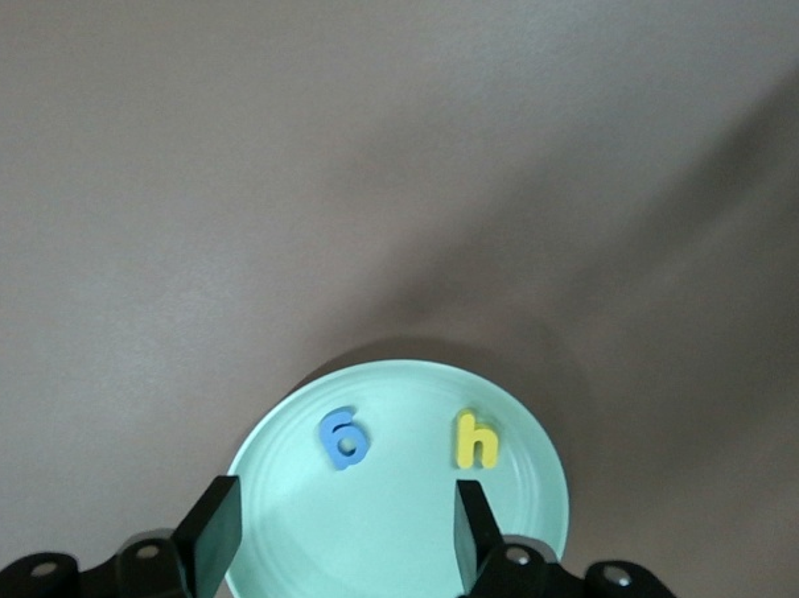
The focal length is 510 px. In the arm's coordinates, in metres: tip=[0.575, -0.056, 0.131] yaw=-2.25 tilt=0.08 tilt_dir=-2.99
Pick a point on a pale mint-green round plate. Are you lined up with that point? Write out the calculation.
Pale mint-green round plate: pixel (345, 551)
Going straight down, the gripper lands at: (348, 398)
Gap right in the image ~ -0.006 m
Gap up in the image ~ -0.099 m
Image right, in the arm's axes = (cos(yaw), sin(yaw)) = (cos(-2.25), sin(-2.25)) = (-0.628, -0.778)
Image up, in the arm's axes = (-sin(yaw), cos(yaw)) = (0.778, -0.628)
Move = gap right * image right + gap up * image up = -0.006 * (-0.628, -0.778) + (-0.099) * (0.778, -0.628) = (-0.073, 0.067) m
New position = tip + move = (0.575, -0.056) + (-0.073, 0.067) = (0.502, 0.011) m
Distance to move = sqrt((-0.073)**2 + 0.067**2) = 0.099 m
Lined up (within 0.02 m)? 0.099 >= 0.02, so no
